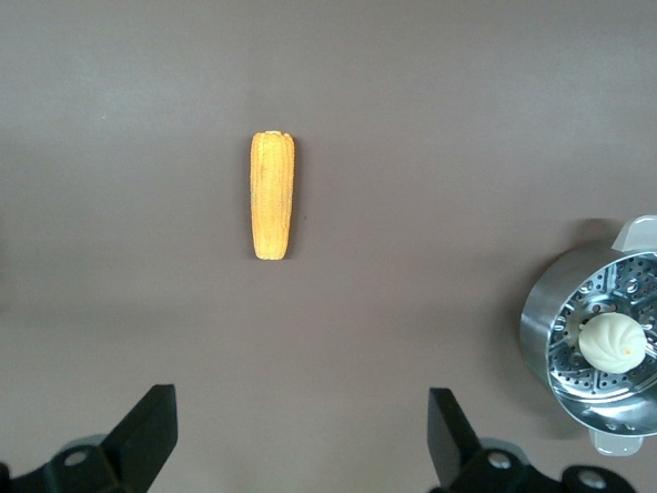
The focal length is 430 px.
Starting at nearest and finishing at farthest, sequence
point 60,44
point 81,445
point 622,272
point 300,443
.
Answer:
point 81,445, point 60,44, point 622,272, point 300,443

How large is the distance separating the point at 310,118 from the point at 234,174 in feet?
0.389

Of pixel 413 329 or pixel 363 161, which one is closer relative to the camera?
pixel 363 161

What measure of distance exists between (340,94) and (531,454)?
57.8cm

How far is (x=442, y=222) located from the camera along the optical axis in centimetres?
55.5

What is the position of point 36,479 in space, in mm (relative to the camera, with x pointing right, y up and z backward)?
(-72, -57, -107)

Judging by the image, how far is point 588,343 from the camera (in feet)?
1.836

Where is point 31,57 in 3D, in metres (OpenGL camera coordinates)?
(-0.358, 0.228, -0.516)

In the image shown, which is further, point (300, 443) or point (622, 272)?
point (300, 443)

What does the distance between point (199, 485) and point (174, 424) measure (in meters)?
0.582

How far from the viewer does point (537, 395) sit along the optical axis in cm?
60.7

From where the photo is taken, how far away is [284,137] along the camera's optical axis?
0.501 meters

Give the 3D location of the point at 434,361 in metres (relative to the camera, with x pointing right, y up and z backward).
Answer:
(0.148, -0.160, -0.596)

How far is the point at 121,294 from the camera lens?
0.579 m

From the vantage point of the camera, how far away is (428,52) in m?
0.510

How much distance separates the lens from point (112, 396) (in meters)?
0.611

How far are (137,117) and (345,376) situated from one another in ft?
1.432

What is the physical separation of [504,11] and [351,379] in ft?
1.667

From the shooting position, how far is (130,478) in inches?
4.64

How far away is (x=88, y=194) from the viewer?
0.551 metres

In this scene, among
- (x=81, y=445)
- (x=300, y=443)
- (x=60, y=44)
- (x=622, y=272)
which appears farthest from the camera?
(x=300, y=443)

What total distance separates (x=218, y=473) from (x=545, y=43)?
2.400 ft

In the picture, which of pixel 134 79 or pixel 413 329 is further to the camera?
pixel 413 329
